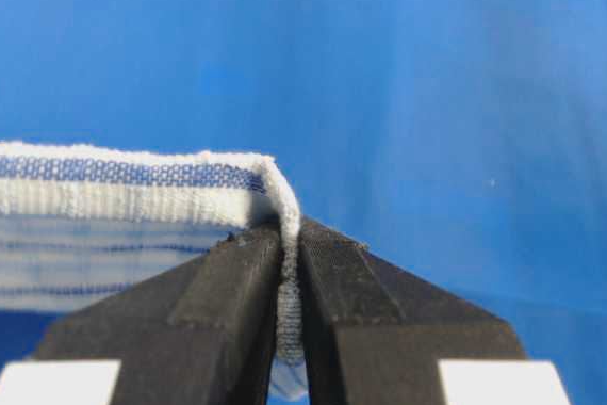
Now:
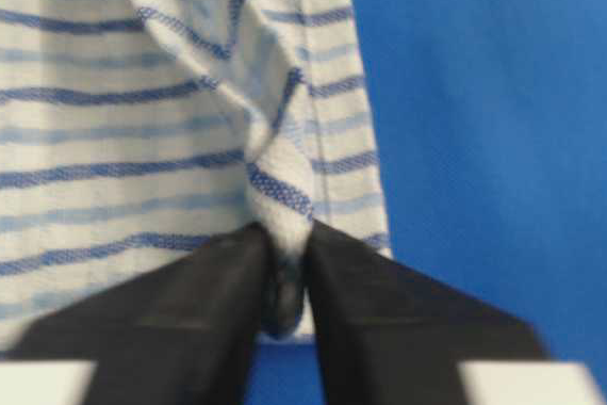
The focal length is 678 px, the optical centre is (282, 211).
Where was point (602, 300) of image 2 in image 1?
out of view
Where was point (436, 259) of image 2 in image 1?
out of view
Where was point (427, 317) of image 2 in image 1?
on the gripper
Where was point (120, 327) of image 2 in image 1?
on the gripper
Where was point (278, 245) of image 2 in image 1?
moved
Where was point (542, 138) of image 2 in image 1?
out of view
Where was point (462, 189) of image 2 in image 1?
out of view
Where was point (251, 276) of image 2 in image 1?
on the gripper
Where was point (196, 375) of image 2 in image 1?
on the gripper
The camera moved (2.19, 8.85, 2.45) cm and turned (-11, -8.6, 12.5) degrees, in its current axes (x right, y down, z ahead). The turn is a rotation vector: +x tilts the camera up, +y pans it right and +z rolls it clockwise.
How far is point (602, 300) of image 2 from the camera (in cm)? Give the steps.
Same point in image 1: out of view, so can't triangulate
Estimated depth: about 20.6 cm
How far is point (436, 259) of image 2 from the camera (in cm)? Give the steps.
Same point in image 1: out of view, so can't triangulate
Estimated depth: about 20.5 cm
